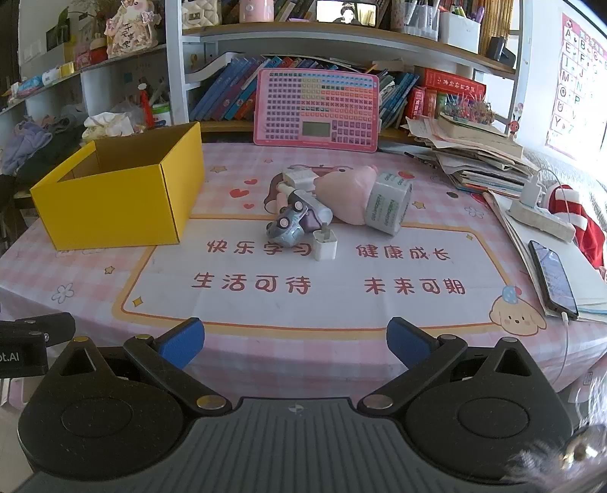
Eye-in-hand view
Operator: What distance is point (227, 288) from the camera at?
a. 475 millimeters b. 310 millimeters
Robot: b
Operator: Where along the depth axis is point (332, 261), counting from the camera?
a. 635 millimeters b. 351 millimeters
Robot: b
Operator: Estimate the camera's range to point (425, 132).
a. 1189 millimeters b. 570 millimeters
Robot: b
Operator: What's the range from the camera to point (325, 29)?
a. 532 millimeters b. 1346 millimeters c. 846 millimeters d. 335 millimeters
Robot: a
